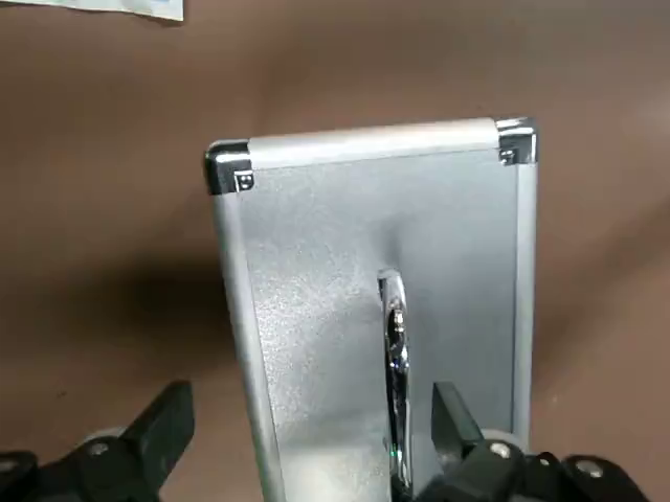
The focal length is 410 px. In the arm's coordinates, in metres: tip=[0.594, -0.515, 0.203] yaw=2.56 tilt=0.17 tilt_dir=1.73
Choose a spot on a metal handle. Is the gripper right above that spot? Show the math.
Metal handle: at (392, 288)
Going straight down, the gripper lands at: (310, 332)
Gap right in the image ≈ 0.038 m
Gap up in the image ≈ 0.025 m
Image right, in the arm's axes = (cos(yaw), sin(yaw)) = (cos(2.56), sin(2.56)) = (-0.836, 0.549)
Image up, in the arm's axes = (-sin(yaw), cos(yaw)) = (-0.549, -0.836)
Move = gap right * image right + gap up * image up = 0.038 * (-0.836, 0.549) + 0.025 * (-0.549, -0.836) = (-0.045, 0.000) m
New position = tip + move = (0.594, -0.515) + (-0.045, 0.000) = (0.549, -0.515) m
Distance to move = sqrt((-0.045)^2 + 0.000^2) = 0.045 m
Lined up (within 0.02 m)? 0.045 >= 0.02, so no
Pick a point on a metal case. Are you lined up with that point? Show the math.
Metal case: at (426, 201)
Going straight down, the gripper lands at: (310, 332)
Gap right in the image ≈ 0.057 m
Gap up in the image ≈ 0.065 m
Image right, in the arm's axes = (cos(yaw), sin(yaw)) = (cos(2.56), sin(2.56)) = (-0.836, 0.549)
Image up, in the arm's axes = (-sin(yaw), cos(yaw)) = (-0.549, -0.836)
Move = gap right * image right + gap up * image up = 0.057 * (-0.836, 0.549) + 0.065 * (-0.549, -0.836) = (-0.083, -0.023) m
New position = tip + move = (0.594, -0.515) + (-0.083, -0.023) = (0.511, -0.538) m
Distance to move = sqrt((-0.083)^2 + (-0.023)^2) = 0.086 m
Lined up (within 0.02 m)? 0.086 >= 0.02, so no
